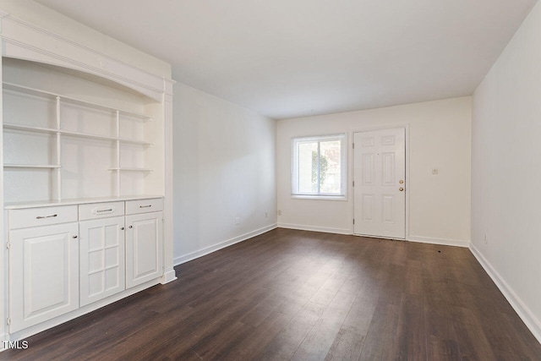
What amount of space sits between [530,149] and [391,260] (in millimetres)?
2123

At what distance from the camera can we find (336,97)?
4324 millimetres

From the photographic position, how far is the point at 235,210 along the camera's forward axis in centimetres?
474

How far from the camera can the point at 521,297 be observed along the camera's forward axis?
2.23 metres

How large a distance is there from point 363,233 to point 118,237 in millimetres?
4210

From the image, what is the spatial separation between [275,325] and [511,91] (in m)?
3.00

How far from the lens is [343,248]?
4.29 m

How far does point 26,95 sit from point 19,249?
4.13 feet

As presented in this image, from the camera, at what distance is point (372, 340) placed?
1.91 m

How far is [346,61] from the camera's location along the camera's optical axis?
9.77 ft

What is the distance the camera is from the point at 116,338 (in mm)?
1945

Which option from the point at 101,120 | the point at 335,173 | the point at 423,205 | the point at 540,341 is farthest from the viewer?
the point at 335,173

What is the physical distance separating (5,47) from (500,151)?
14.4 ft

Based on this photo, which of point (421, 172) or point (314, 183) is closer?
point (421, 172)

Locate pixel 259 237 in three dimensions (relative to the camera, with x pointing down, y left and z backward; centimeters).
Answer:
(109, 20, -507)

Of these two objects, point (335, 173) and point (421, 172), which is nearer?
point (421, 172)

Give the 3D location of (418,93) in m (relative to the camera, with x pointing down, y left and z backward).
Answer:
(-1.35, -2.30, -4.14)

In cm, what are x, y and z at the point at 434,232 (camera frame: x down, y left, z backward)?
(90, -280, -459)

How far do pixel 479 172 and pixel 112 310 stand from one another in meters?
4.65

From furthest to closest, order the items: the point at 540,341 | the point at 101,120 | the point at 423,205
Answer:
1. the point at 423,205
2. the point at 101,120
3. the point at 540,341

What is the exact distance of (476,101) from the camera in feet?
13.0

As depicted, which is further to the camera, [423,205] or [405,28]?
[423,205]

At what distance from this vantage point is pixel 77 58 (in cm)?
225
